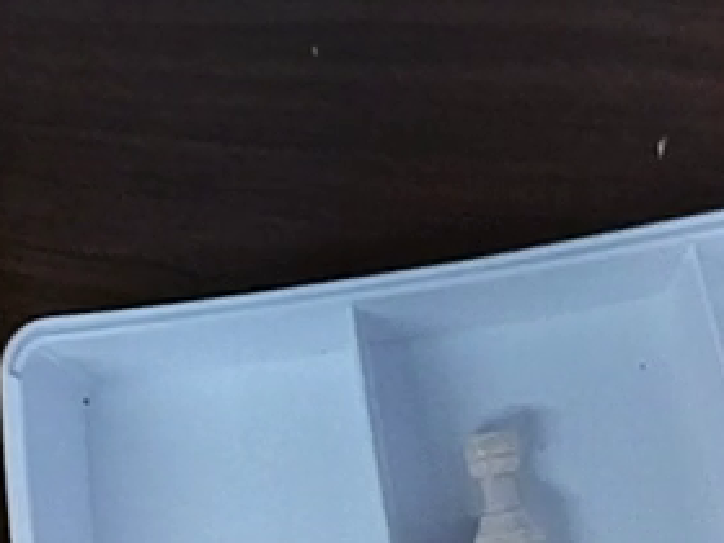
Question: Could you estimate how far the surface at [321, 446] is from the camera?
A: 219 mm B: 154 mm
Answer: A

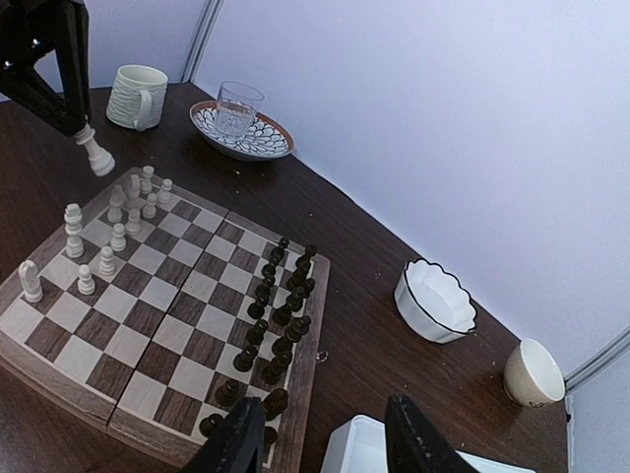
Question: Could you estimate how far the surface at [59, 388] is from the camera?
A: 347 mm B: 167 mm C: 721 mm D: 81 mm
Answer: B

